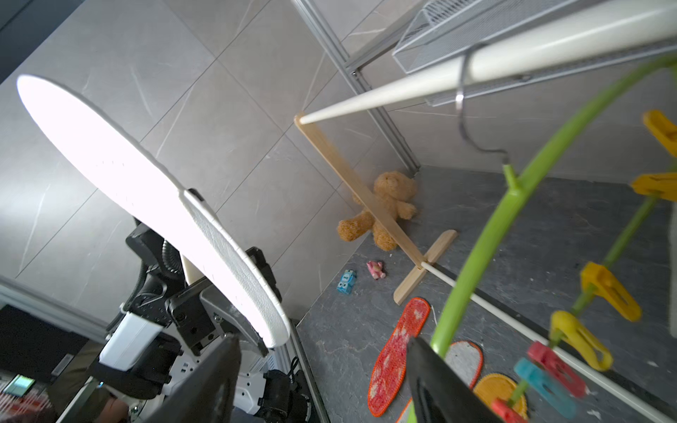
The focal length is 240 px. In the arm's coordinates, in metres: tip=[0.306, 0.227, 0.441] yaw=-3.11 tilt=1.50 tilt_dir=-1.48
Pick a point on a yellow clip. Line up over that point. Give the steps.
Yellow clip: at (596, 275)
Where the gripper would land: below the picture
Offset right in the picture ≈ 0.131 m
Offset up in the picture ≈ 0.076 m
Picture right, in the arm's axes = (cos(yaw), sin(yaw)) = (cos(-3.11), sin(-3.11)) = (-1.000, -0.032)
Picture up, in the arm's axes = (-sin(yaw), cos(yaw)) = (0.032, -1.000)
Move = offset right × picture right + offset up × picture up = 0.131 × (-1.000, -0.032) + 0.076 × (0.032, -1.000) = (-0.129, -0.080) m
New position = tip + move = (0.306, 0.227) + (-0.129, -0.080) = (0.177, 0.147) m
Length of the move = √((-0.129)² + (-0.080)²) = 0.152 m
Lined up before moving (within 0.02 m)? 0.152 ≥ 0.02, so no
